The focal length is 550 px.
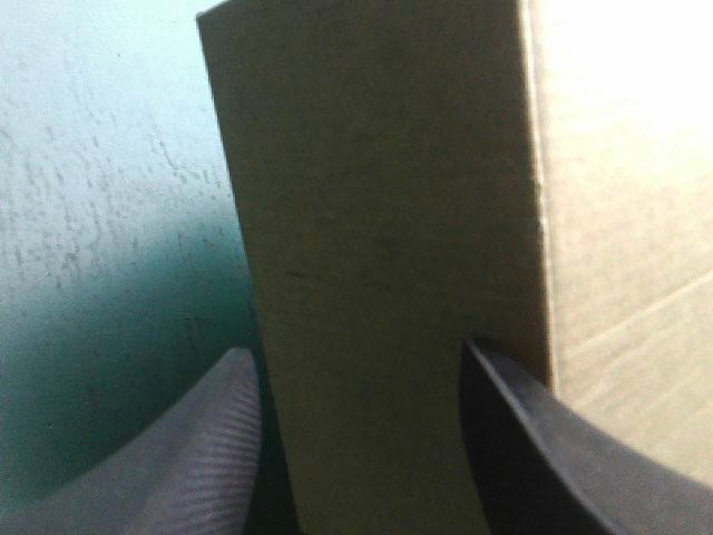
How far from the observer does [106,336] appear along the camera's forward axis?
1.057 feet

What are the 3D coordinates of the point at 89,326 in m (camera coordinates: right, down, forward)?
(-0.150, 0.049, 0.318)

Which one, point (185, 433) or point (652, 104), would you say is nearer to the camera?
point (185, 433)

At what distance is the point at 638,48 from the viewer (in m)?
0.118

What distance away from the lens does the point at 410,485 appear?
148mm

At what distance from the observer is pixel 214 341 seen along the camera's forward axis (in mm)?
369

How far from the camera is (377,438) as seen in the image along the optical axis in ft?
0.501

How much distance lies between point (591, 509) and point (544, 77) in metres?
0.071

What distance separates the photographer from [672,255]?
5.28 inches

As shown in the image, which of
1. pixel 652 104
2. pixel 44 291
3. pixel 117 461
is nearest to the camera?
pixel 117 461

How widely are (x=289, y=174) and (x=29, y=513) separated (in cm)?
10.1

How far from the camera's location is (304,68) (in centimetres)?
13.6

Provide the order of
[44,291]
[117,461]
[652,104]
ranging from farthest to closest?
1. [44,291]
2. [652,104]
3. [117,461]

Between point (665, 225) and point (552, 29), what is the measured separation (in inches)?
2.35

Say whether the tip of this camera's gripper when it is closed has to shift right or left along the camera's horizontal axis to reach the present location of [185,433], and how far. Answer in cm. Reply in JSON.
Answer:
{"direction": "left", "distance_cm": 2.7}

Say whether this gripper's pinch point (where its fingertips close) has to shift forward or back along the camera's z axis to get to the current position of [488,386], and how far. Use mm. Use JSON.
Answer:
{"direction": "back", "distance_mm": 22}

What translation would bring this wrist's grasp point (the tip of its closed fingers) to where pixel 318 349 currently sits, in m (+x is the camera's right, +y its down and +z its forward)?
(-0.012, 0.000, 0.041)

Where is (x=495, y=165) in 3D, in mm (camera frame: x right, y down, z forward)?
(28, -15, 108)

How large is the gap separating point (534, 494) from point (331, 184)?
85 mm

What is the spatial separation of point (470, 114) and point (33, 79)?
337 millimetres

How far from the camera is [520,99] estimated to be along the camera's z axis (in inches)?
3.98

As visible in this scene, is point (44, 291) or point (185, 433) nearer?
point (185, 433)

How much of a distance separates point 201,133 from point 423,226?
1.124 ft

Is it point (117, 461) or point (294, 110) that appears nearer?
point (117, 461)

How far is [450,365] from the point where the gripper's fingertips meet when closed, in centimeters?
2.2

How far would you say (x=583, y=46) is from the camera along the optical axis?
0.349ft

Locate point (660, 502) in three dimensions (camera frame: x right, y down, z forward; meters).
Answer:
(0.034, 0.029, 0.062)
